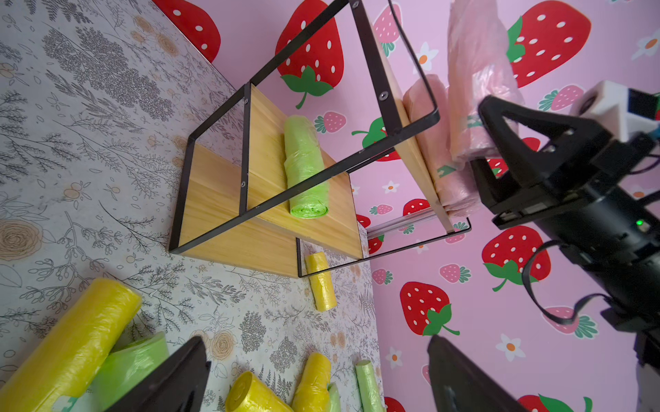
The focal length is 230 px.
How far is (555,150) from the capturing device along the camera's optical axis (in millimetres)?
181

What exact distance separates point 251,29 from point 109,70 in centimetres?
27.5

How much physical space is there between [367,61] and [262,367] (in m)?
0.44

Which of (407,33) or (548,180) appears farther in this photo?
(407,33)

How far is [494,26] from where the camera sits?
0.21m

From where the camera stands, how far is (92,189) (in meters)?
0.29

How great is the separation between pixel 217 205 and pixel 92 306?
0.22 meters

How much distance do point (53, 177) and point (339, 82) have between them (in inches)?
21.60

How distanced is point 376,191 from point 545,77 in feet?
1.71

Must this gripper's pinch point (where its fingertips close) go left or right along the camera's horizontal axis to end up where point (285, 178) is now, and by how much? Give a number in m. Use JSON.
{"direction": "left", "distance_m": 0.052}

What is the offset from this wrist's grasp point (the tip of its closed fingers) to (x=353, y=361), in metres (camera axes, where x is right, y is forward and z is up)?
(0.085, 0.522, -0.320)

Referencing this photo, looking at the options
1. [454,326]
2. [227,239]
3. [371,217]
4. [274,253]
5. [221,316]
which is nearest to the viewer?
[221,316]

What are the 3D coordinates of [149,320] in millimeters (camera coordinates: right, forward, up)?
(-218, 291, -126)

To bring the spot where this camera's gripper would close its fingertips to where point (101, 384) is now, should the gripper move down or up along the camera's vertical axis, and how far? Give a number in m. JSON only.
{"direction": "down", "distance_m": 0.106}

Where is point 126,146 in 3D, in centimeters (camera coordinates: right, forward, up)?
(-28.3, 33.3, 9.2)

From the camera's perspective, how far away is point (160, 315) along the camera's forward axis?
30.2 cm

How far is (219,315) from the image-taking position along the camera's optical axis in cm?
36.4

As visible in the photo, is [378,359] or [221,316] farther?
[378,359]

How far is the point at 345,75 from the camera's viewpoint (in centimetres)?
57.3

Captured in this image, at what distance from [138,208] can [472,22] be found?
17.25 inches

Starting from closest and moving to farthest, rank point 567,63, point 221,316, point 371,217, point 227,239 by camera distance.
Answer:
point 221,316 → point 227,239 → point 567,63 → point 371,217

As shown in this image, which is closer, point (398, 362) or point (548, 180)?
point (548, 180)

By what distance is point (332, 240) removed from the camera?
38.2 centimetres

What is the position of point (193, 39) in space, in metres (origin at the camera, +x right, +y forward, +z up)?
(-0.283, 0.509, 0.360)

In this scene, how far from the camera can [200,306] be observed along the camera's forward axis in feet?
1.14

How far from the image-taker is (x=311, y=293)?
0.57 m

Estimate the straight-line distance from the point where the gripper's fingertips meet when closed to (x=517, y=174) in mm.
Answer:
211
